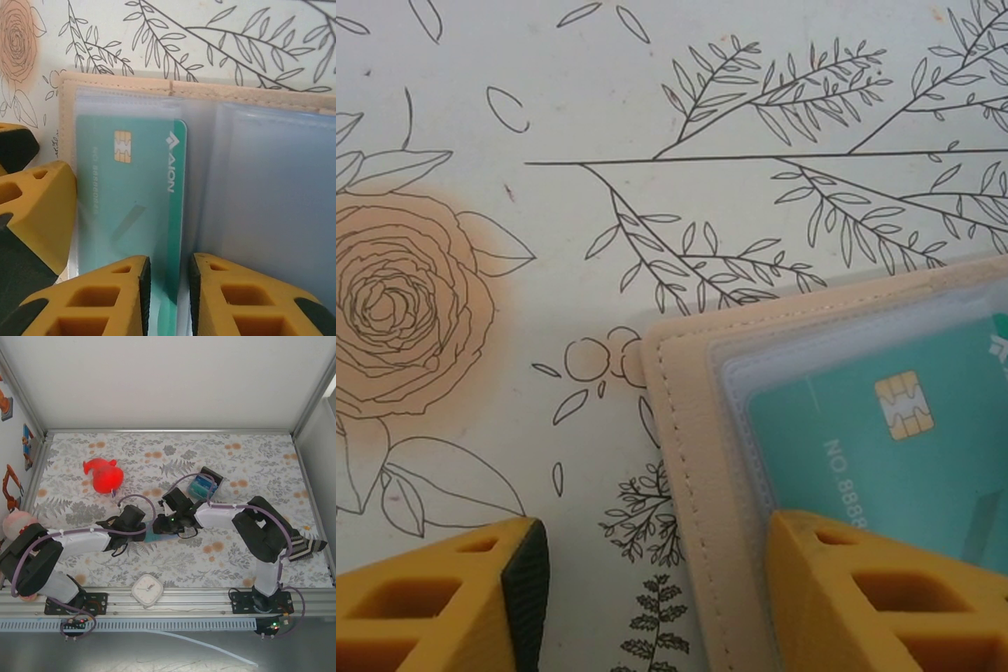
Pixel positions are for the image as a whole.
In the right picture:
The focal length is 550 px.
<question>Depth of the teal credit card @ (903,434) from the viewer?</question>
<answer>around 10.3 centimeters</answer>
<question>Please estimate how far the tan card holder @ (686,420) lies from the teal credit card @ (903,434).</question>
<answer>around 4.0 centimeters</answer>
<question>How far does the camera sit from the tan card holder @ (686,420)?</question>
<answer>around 10.2 centimeters</answer>
<question>So how far away from us is the surface at (861,86) in this picture?</question>
<answer>around 11.6 centimeters</answer>
<question>Distance, the surface at (747,461) to the surface at (951,476)?</question>
<answer>around 3.8 centimeters</answer>
<question>What's the camera depth reading for the surface at (372,431)?</question>
<answer>around 9.3 centimeters</answer>
